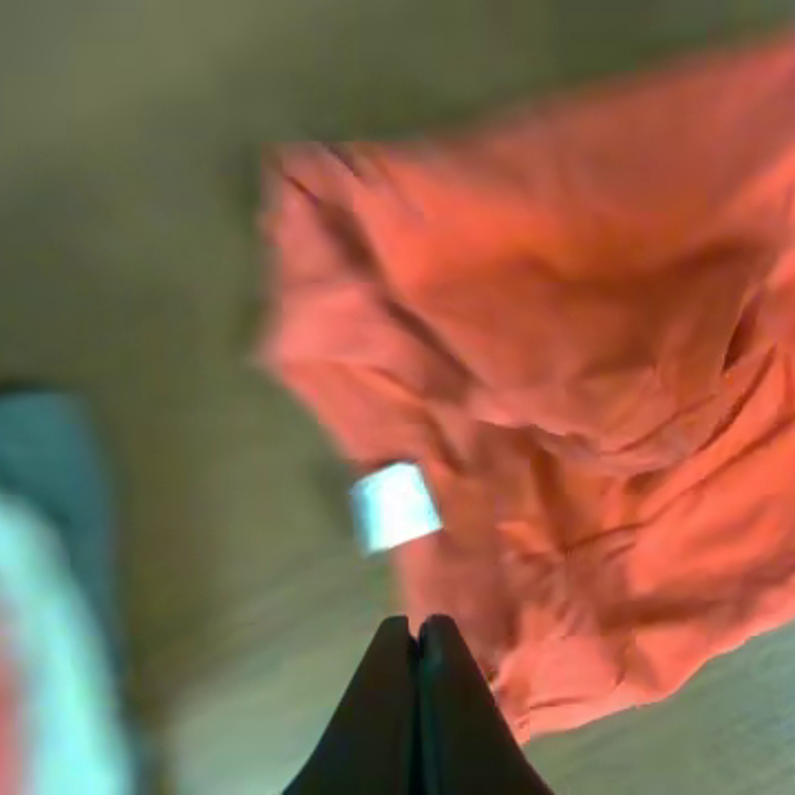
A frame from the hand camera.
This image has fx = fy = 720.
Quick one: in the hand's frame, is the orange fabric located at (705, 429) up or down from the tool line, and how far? Down by 65 mm
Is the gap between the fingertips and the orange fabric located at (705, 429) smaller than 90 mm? No
